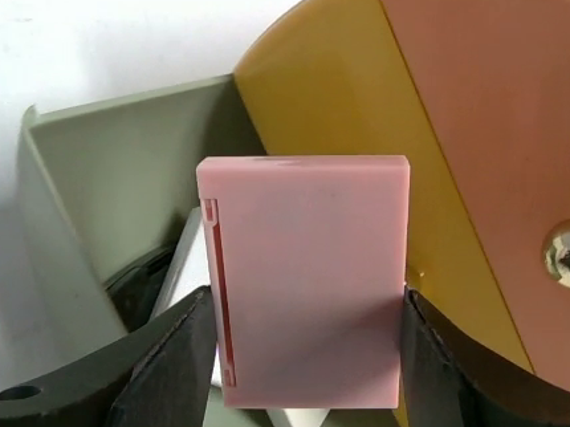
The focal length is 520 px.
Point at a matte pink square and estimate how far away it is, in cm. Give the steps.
Position in the image: (305, 231)
Edge pixels: (212, 282), (403, 282)
Span in pixels = 403 - 212 = 191 px
Actual span ~ 5.0 cm
Distance = focal length * actual span / span in pixels = 520 * 5.0 / 191 = 13.6 cm
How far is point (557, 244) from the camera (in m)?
0.159
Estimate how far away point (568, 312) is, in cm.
18.0
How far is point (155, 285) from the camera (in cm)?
23.5
